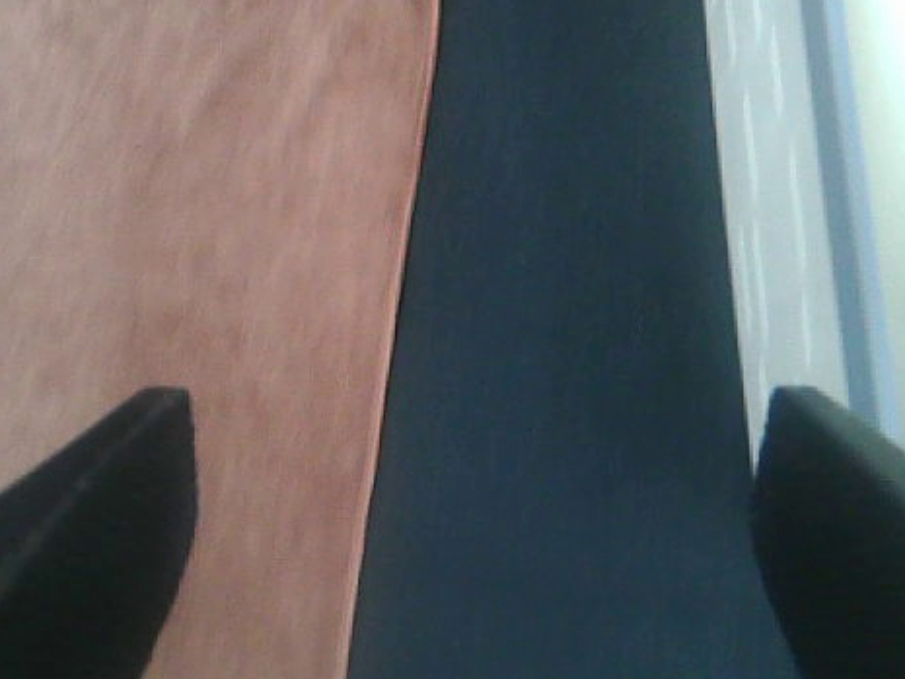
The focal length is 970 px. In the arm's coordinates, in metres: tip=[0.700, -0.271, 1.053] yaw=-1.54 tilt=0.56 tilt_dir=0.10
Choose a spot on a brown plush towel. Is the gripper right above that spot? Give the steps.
Brown plush towel: at (139, 106)
Going straight down, the gripper lands at: (489, 419)
Gap right in the image ≈ -0.132 m
Gap up in the image ≈ 0.117 m
Image right, in the arm's axes = (cos(yaw), sin(yaw)) = (cos(-1.54), sin(-1.54)) = (0.031, -1.000)
Image up, in the arm's axes = (-sin(yaw), cos(yaw)) = (1.000, 0.031)
Move = gap right · image right + gap up · image up = -0.132 · (0.031, -1.000) + 0.117 · (1.000, 0.031) = (0.113, 0.136) m
New position = tip + move = (0.700, -0.271) + (0.113, 0.136) = (0.813, -0.135) m
Distance to move = √(0.113² + 0.136²) = 0.177 m
Lined up (within 0.02 m)? 0.177 ≥ 0.02, so no
